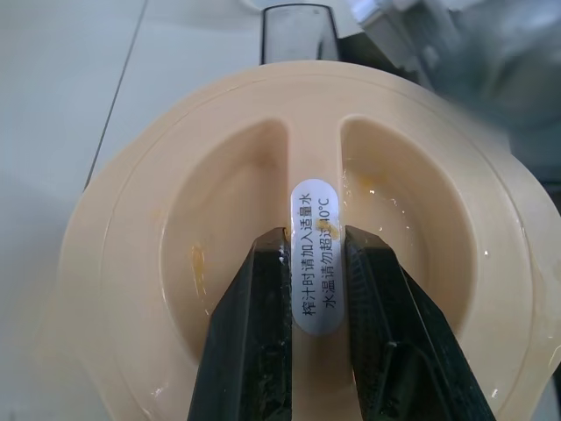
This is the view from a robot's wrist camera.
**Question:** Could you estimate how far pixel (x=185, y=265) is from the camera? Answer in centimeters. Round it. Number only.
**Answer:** 10

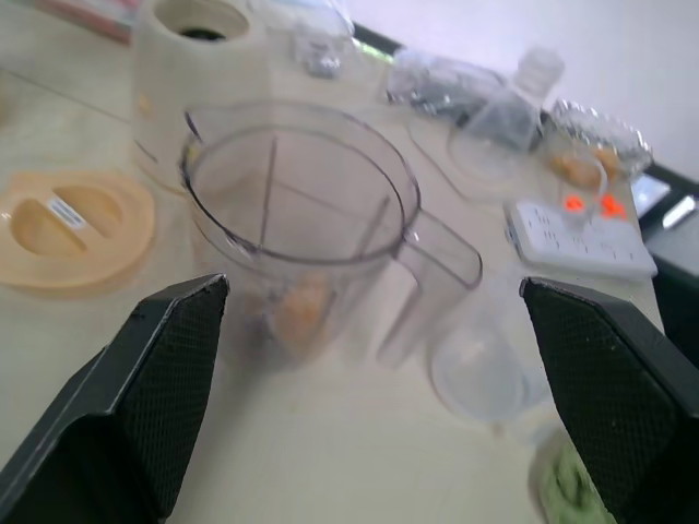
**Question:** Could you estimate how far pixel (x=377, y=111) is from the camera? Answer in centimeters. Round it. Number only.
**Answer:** 61

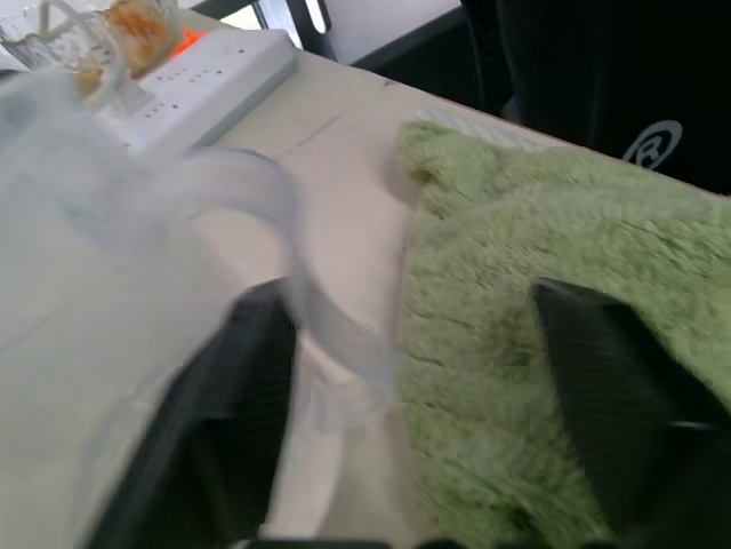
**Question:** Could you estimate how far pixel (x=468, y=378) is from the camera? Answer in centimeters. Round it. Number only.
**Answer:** 11

